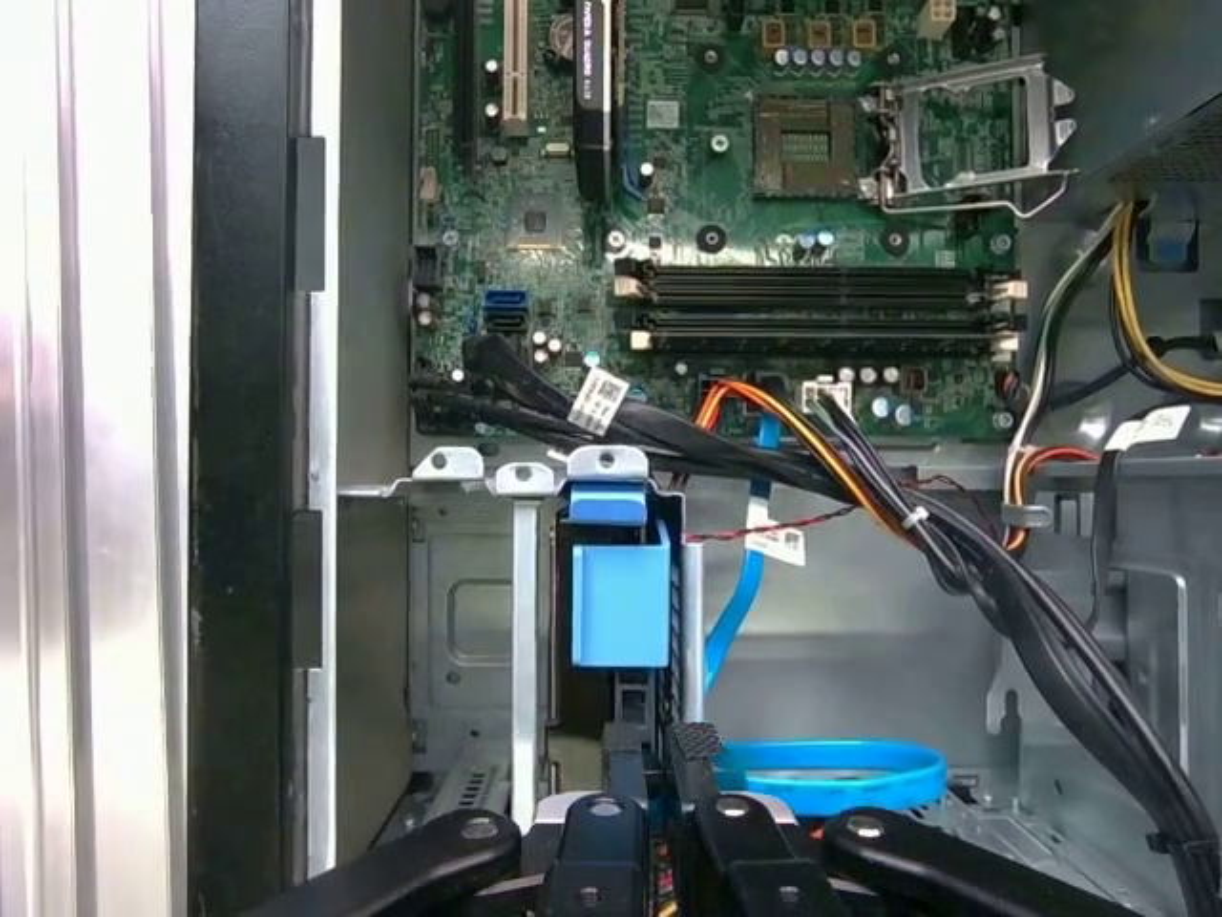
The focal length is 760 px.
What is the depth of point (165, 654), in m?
0.322
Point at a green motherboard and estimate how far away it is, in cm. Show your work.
Position in the image: (745, 134)
Endpoints: (414, 214), (1012, 220)
Span in the image = √((1012 − 414)² + (220 − 214)²) = 598 px
Physical span ≈ 24.3 cm
Distance = focal length × physical span ÷ span in the image = 760 × 24.3 ÷ 598 = 30.9 cm
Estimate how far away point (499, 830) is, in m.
0.105
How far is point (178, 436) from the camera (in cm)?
32.3
